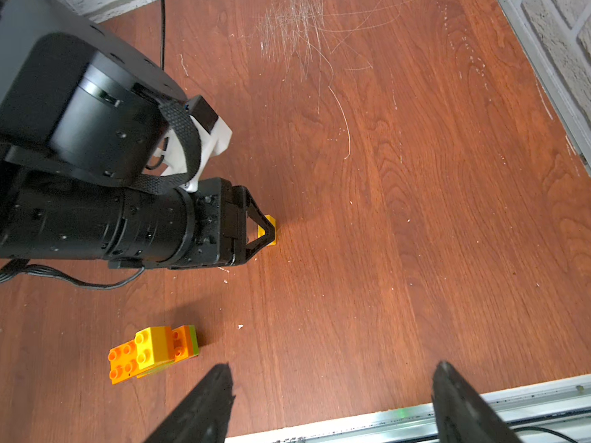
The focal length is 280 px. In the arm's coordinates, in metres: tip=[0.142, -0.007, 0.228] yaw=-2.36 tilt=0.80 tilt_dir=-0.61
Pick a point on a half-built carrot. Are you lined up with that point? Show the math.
Half-built carrot: at (153, 354)
Spot straight below the gripper: (370, 338)
Gap right in the picture ≈ -0.206 m
Gap up in the picture ≈ -0.014 m
Picture right, in the arm's axes = (cos(yaw), sin(yaw)) = (cos(-2.36), sin(-2.36)) = (-0.710, -0.704)
Picture up, in the arm's axes = (-sin(yaw), cos(yaw)) = (0.704, -0.710)
Move = gap right × picture right + gap up × picture up = -0.206 × (-0.710, -0.704) + (-0.014) × (0.704, -0.710) = (0.136, 0.155) m
Target = tip + move = (0.142, -0.007) + (0.136, 0.155) = (0.278, 0.148) m
Length of the move = √(0.136² + 0.155²) = 0.206 m
Lined up (within 0.02 m)? 0.206 ≥ 0.02, so no
